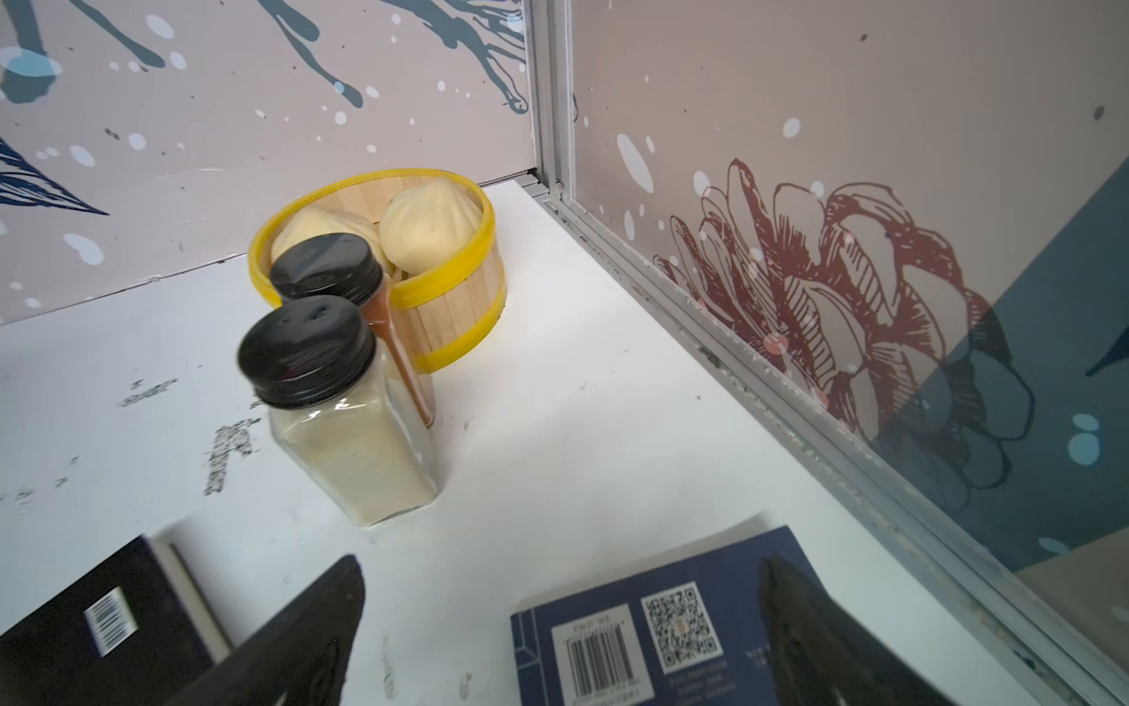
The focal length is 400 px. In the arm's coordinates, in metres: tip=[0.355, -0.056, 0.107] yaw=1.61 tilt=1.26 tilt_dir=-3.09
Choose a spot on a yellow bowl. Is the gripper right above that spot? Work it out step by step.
Yellow bowl: at (448, 302)
Where the gripper would land: (568, 659)
Gap right in the image ≈ -0.074 m
Gap up in the image ≈ 0.162 m
Image right, in the arm's axes = (cos(yaw), sin(yaw)) = (cos(1.61), sin(1.61)) = (-0.039, 0.999)
Image up, in the arm's axes = (-sin(yaw), cos(yaw)) = (-0.999, -0.039)
Move = gap right · image right + gap up · image up = -0.074 · (-0.039, 0.999) + 0.162 · (-0.999, -0.039) = (-0.159, -0.080) m
New position = tip + move = (0.355, -0.056) + (-0.159, -0.080) = (0.196, -0.136) m
Distance to move = √((-0.159)² + (-0.080)²) = 0.178 m
Lined up (within 0.02 m)? 0.178 ≥ 0.02, so no
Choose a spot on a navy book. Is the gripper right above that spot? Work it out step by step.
Navy book: at (660, 636)
Where the gripper would land: (568, 659)
Gap right in the image ≈ 0.037 m
Gap up in the image ≈ 0.007 m
Image right, in the arm's axes = (cos(yaw), sin(yaw)) = (cos(1.61), sin(1.61)) = (-0.039, 0.999)
Image up, in the arm's axes = (-sin(yaw), cos(yaw)) = (-0.999, -0.039)
Move = gap right · image right + gap up · image up = 0.037 · (-0.039, 0.999) + 0.007 · (-0.999, -0.039) = (-0.008, 0.037) m
New position = tip + move = (0.355, -0.056) + (-0.008, 0.037) = (0.347, -0.019) m
Distance to move = √((-0.008)² + 0.037²) = 0.038 m
Lined up (within 0.02 m)? 0.038 ≥ 0.02, so no
